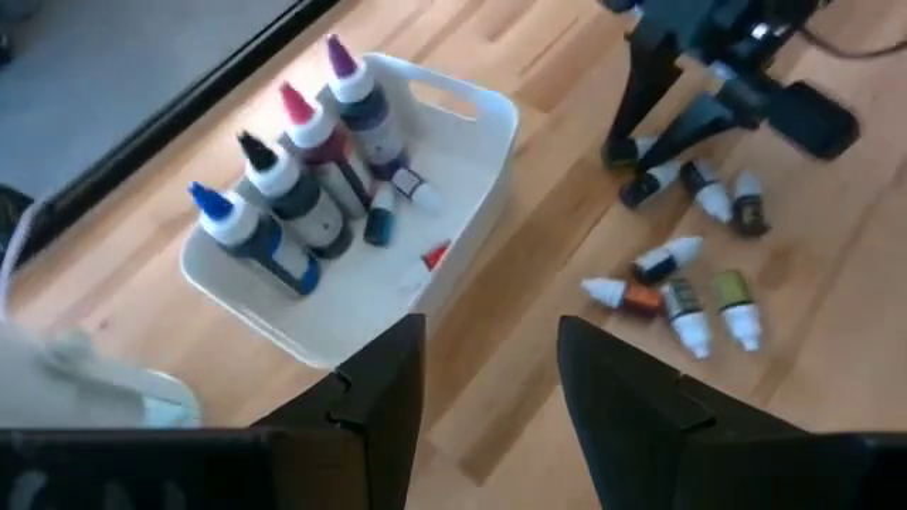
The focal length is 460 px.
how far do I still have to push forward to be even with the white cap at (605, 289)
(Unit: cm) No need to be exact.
18 cm

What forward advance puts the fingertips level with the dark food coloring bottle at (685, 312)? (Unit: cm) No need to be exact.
16 cm

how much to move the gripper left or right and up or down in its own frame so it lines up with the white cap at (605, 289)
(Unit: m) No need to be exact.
0.09 m to the right; 0.07 m down

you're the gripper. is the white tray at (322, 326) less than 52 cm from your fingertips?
yes

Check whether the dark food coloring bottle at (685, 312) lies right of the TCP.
yes

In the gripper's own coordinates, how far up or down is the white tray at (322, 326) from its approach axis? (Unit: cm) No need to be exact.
10 cm down

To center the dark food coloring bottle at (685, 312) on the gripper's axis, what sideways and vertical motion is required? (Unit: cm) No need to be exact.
13 cm to the right; 7 cm down

